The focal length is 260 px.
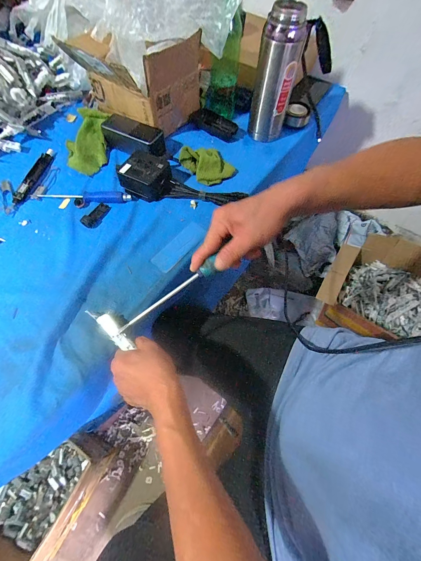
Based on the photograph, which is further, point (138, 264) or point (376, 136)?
point (376, 136)

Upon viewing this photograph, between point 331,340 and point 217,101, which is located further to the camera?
point 217,101

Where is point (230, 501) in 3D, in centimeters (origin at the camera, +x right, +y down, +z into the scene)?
(1.9, 21.1, 24.8)

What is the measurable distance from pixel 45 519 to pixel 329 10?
1.56 metres

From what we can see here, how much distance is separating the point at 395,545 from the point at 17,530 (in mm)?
971

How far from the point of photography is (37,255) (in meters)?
0.45

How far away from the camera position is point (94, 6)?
0.60 m

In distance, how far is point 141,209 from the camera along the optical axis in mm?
503

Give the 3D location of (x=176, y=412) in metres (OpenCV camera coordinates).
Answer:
(-0.037, 0.143, 0.283)

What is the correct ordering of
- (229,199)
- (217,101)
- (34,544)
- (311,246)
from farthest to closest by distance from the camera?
(311,246) > (34,544) > (217,101) > (229,199)

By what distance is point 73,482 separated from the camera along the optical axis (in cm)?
77.8

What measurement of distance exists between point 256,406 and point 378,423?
239mm

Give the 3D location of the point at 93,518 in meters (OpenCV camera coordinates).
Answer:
(-0.349, 0.713, 0.778)

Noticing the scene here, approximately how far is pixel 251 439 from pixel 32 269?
1.557 feet

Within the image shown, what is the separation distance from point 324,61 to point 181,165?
346 mm

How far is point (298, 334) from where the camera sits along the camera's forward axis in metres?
0.48

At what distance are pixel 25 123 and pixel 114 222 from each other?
0.35 meters

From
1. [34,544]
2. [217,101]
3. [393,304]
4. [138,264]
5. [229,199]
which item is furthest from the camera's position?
[393,304]

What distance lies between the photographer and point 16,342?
377 millimetres

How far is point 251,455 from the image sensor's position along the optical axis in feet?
1.45

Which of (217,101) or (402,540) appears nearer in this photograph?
(402,540)

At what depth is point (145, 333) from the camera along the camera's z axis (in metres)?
0.50

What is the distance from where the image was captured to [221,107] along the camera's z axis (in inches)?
24.83
